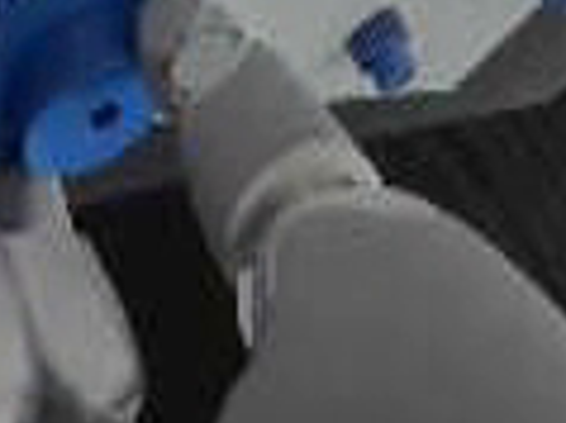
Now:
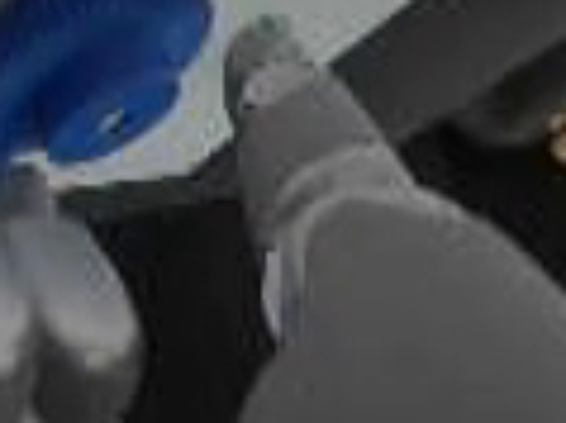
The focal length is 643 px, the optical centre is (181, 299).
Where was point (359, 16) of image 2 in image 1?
out of view
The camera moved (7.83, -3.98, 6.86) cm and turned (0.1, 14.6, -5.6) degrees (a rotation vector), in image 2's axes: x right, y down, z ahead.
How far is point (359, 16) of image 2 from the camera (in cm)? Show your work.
Match in image 1: out of view, so can't triangulate
Depth by eye ≈ 22.5 cm
